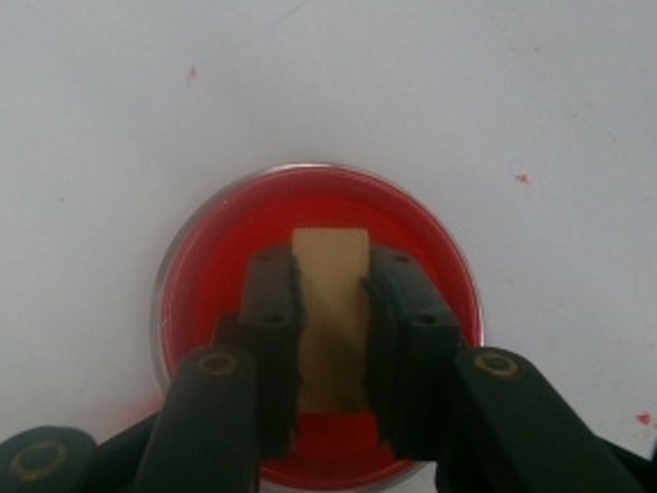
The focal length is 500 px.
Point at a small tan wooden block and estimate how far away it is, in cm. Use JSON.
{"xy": [329, 249], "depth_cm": 9.5}
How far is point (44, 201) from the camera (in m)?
0.13
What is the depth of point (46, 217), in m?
0.13
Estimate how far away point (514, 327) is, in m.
0.14
